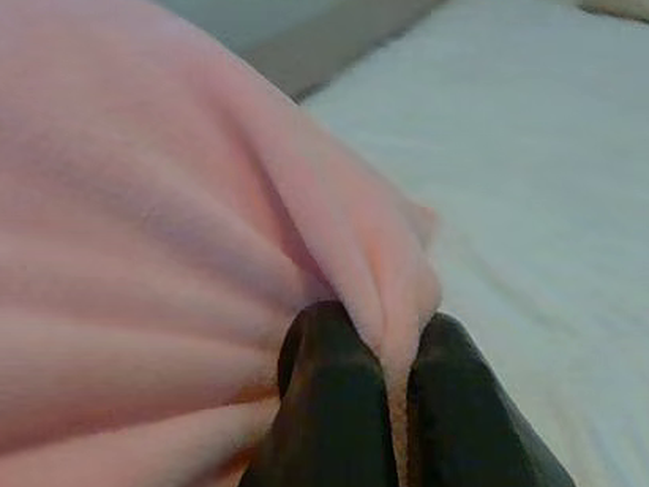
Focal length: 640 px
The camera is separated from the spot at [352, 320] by 3.3 inches.
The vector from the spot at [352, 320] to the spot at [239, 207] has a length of 1.3 inches.
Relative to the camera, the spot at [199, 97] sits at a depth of 4.4 inches.
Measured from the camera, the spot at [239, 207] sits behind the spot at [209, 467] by 1.1 inches.
